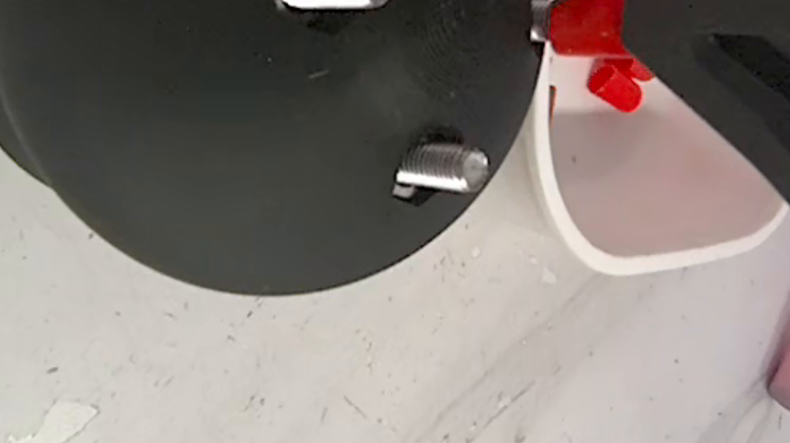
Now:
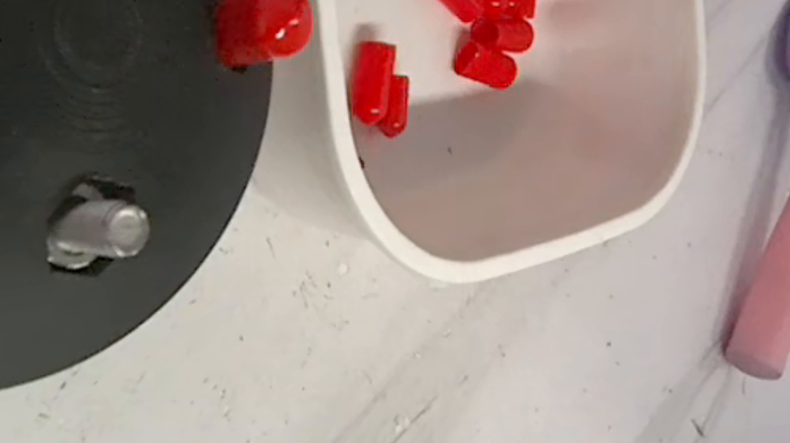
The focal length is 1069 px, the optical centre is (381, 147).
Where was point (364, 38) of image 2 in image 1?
hidden
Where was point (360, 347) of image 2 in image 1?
[480, 324]
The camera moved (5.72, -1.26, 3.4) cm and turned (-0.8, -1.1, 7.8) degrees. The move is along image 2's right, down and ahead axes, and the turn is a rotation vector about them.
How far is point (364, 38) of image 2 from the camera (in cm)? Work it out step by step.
In image 1: hidden, so can't triangulate
Depth by eye ≈ 34.4 cm
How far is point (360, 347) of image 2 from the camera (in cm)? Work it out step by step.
In image 1: (480, 324)
Lens distortion: small, but non-square pixels can throw off triangulation
Depth by eye ≈ 34.8 cm
